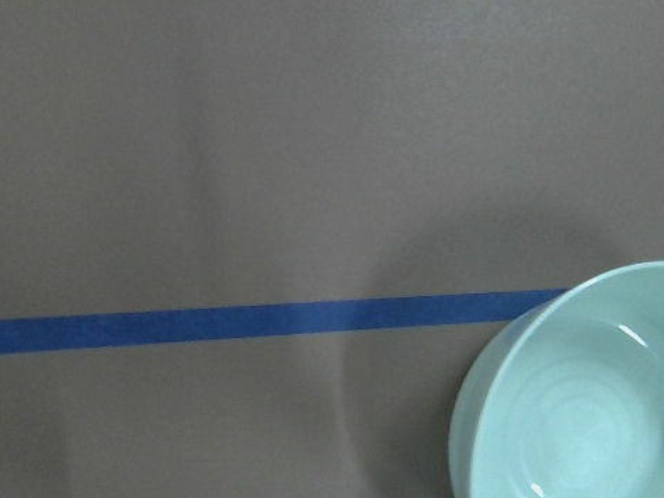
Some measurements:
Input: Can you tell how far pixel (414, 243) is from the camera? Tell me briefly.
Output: Looking through the camera, pixel (414, 243) is about 21.7 cm away.
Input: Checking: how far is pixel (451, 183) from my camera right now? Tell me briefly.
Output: Pixel (451, 183) appears at a camera distance of 22.2 cm.
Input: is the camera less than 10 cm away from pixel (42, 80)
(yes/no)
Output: No.
